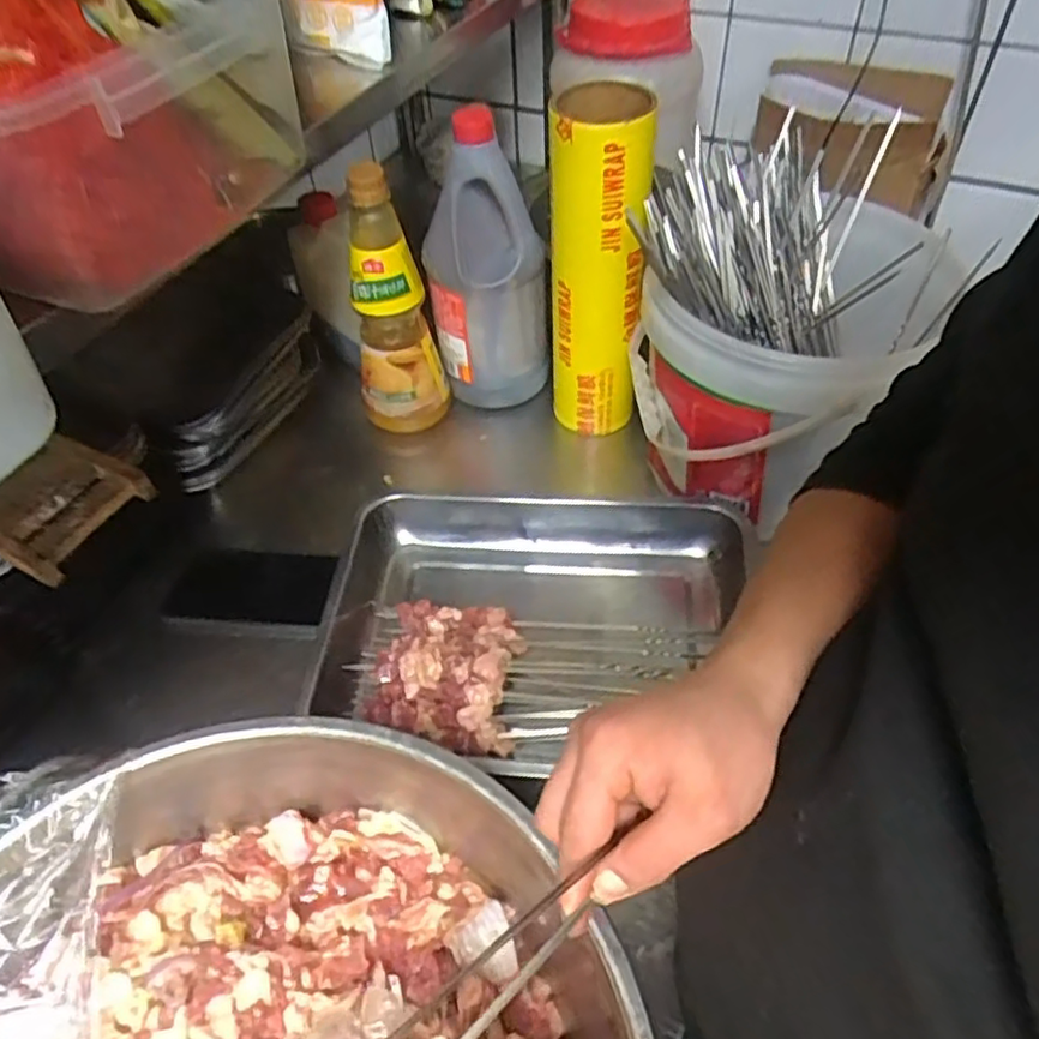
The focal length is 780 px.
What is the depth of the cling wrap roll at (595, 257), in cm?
74.2
